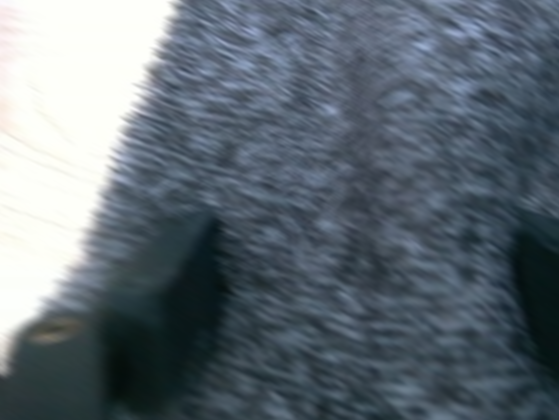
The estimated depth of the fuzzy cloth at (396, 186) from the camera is 7.6 cm.
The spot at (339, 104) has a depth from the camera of 9.9 cm.
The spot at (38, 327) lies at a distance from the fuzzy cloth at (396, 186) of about 6.1 cm.
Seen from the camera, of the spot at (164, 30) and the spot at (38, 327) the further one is the spot at (164, 30).
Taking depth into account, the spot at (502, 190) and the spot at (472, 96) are 1.9 cm apart.
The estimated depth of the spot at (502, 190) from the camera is 7.9 cm.
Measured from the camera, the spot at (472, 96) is 7.8 cm away.
